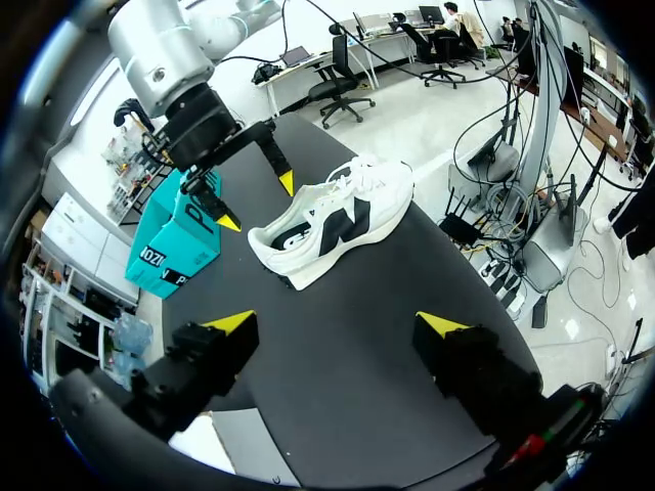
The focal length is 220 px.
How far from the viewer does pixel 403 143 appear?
1.606 m

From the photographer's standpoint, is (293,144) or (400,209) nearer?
(400,209)

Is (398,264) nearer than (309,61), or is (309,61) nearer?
(398,264)

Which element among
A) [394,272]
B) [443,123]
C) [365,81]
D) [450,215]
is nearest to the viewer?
[394,272]

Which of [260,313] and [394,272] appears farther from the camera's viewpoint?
[260,313]

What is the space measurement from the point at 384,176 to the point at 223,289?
0.393 metres

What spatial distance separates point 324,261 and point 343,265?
3.2cm

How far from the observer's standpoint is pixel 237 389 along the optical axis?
289 millimetres

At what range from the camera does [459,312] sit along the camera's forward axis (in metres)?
0.244

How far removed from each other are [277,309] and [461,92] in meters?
2.902

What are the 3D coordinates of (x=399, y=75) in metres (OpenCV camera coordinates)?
(1.058, -2.604, 2.535)

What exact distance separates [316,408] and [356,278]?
0.211m

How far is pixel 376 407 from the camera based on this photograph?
8.55 inches

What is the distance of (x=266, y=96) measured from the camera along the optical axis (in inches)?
102.12

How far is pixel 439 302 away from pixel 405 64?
435.9 centimetres

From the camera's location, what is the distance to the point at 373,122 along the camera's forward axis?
1.937m

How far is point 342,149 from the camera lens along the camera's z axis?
1.706 feet

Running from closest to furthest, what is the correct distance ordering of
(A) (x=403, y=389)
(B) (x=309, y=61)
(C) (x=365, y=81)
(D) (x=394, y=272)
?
1. (A) (x=403, y=389)
2. (D) (x=394, y=272)
3. (B) (x=309, y=61)
4. (C) (x=365, y=81)

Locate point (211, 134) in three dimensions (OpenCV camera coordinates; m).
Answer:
(-0.104, -0.091, 0.148)

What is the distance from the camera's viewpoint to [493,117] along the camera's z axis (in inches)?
55.85

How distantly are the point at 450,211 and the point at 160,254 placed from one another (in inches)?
47.75

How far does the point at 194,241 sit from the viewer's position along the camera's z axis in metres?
0.421

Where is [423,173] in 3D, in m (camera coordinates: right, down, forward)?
(0.635, -0.471, 1.367)
